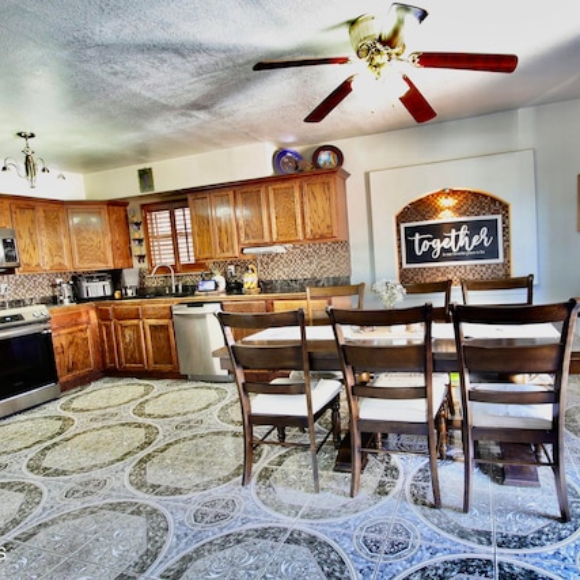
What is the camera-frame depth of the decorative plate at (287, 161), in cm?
443.4
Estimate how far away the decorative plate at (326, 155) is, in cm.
435.5
